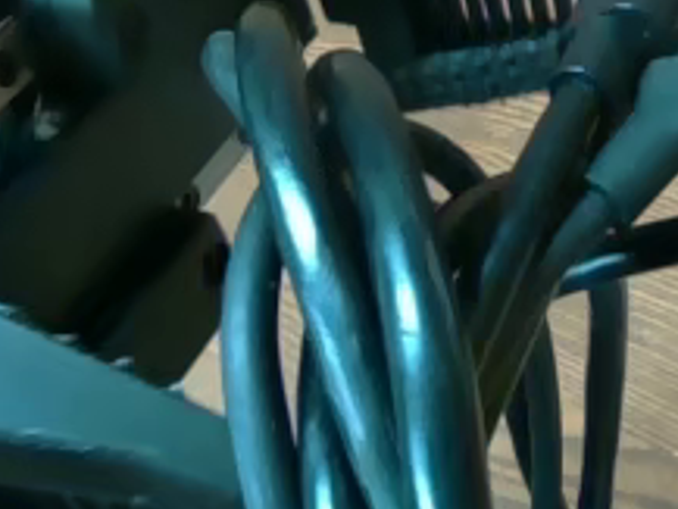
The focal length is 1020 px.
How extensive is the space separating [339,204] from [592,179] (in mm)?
26

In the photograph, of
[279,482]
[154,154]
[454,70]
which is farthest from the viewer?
[454,70]

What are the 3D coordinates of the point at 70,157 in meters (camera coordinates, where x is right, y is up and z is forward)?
(-0.039, 0.015, 0.154)

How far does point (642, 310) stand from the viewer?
0.46 meters

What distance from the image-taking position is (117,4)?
14.8 cm

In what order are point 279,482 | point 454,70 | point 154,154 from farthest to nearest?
point 454,70, point 154,154, point 279,482

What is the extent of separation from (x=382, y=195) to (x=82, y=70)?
9.8cm

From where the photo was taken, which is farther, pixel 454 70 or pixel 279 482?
pixel 454 70

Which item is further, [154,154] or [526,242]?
[154,154]

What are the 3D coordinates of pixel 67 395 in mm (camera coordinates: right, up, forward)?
(-26, -14, 103)

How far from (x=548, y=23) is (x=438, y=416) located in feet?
0.40

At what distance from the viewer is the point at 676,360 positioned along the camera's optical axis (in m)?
0.44

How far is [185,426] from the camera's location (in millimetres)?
102

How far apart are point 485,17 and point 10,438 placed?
11.1cm

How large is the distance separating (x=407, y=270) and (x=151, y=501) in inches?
2.04

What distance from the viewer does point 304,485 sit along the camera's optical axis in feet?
0.21

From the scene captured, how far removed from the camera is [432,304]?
0.06 meters

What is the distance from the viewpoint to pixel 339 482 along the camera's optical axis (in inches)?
2.51

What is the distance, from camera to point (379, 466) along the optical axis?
0.204ft

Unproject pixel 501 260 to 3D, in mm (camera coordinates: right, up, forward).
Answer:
(13, 0, 77)

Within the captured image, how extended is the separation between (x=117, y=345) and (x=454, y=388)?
0.346ft

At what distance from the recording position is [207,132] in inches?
6.85
